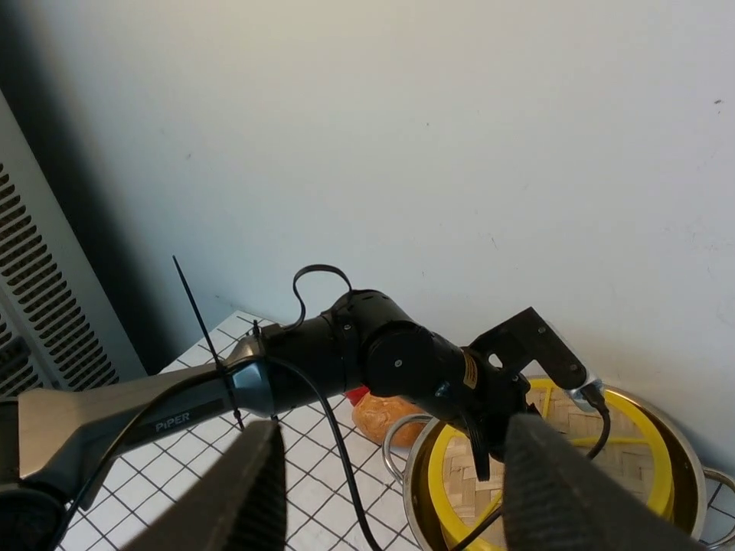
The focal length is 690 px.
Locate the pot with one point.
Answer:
(694, 474)

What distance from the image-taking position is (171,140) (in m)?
0.898

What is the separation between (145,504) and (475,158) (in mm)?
495

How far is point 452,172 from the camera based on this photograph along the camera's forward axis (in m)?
0.630

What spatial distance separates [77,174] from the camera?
1.144m

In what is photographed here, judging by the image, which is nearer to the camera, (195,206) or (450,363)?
(450,363)

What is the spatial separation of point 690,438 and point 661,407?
0.131ft

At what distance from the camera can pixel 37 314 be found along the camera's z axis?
1.080m

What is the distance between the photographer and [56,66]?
0.972 metres

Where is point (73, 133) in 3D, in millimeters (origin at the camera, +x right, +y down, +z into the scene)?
(-452, -219, 1065)

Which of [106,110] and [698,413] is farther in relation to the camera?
[106,110]

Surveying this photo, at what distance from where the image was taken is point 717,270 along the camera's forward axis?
1.722 ft

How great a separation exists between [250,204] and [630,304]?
0.478 metres

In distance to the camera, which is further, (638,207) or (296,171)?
(296,171)

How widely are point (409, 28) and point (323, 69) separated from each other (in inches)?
4.50

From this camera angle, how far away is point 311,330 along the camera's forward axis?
1.486ft

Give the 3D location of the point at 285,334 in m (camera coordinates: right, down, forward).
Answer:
(-0.053, 0.039, 0.448)

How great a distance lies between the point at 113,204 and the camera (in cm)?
113.1
